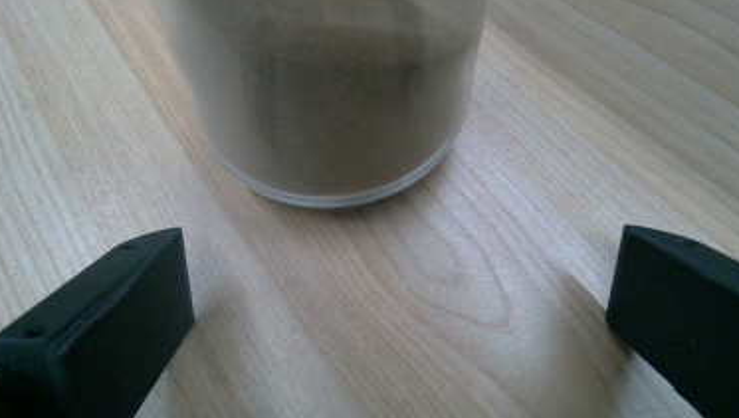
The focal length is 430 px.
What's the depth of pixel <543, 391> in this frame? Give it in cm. about 11.6 cm
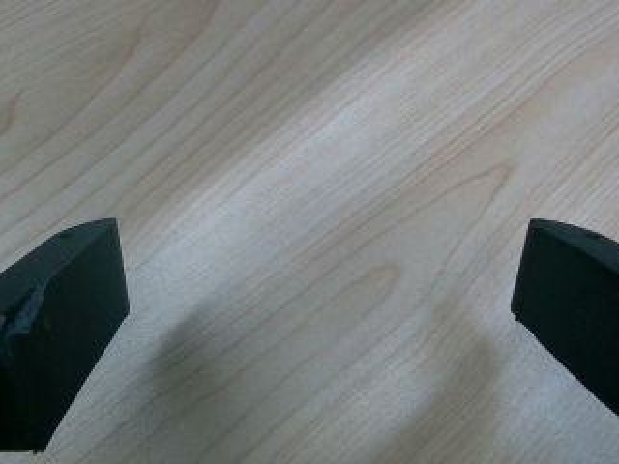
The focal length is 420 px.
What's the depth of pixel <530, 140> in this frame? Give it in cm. about 15.6 cm
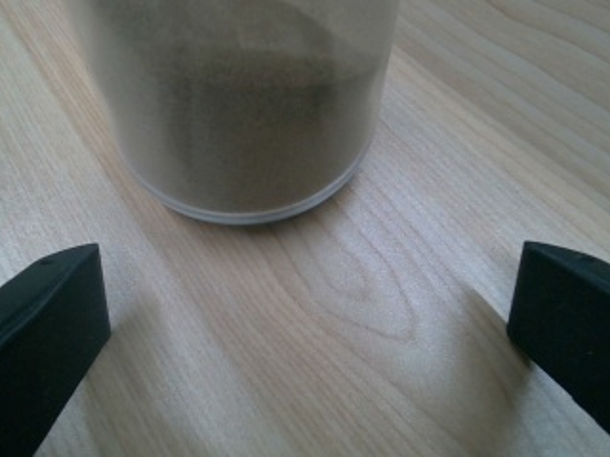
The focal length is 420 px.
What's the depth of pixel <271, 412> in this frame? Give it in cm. about 11.4 cm
